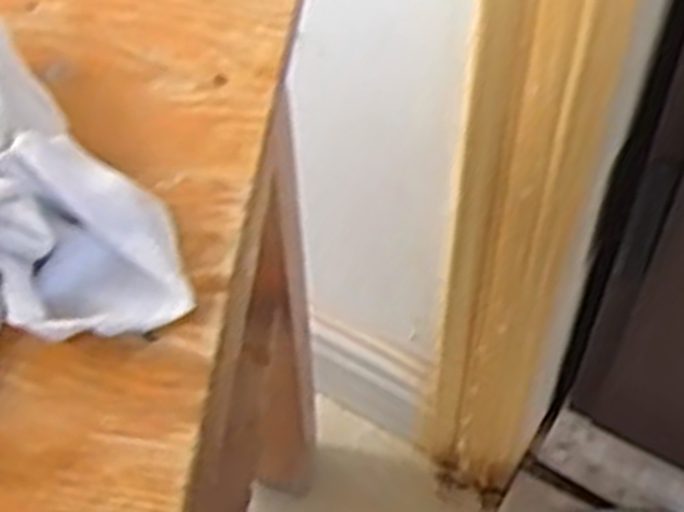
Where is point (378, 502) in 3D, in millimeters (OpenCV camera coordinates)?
(26, 176, 806)

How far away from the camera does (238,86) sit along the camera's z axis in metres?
0.411

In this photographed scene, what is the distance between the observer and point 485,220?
569 millimetres

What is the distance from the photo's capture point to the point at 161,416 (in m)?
0.332

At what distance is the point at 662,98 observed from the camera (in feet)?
1.758

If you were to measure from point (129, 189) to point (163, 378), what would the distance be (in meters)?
0.064

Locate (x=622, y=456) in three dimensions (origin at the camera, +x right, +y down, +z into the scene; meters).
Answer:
(0.191, 0.137, 0.774)

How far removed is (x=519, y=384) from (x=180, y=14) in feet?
1.156

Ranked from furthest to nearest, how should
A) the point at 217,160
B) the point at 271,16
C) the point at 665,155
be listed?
1. the point at 665,155
2. the point at 271,16
3. the point at 217,160

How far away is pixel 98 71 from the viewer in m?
0.414

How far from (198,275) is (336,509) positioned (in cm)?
49.0

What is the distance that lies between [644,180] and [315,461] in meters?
0.355

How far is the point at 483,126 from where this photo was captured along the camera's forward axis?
521mm

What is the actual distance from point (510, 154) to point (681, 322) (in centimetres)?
17.1

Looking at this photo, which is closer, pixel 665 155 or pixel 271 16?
pixel 271 16

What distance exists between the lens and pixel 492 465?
2.573 ft

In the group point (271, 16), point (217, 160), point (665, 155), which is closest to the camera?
point (217, 160)

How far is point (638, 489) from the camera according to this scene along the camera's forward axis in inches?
30.00

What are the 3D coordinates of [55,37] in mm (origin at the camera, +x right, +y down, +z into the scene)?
(-109, -83, 427)

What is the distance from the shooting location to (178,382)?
338 millimetres

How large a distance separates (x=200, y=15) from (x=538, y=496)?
46.9cm

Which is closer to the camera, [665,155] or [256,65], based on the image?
[256,65]
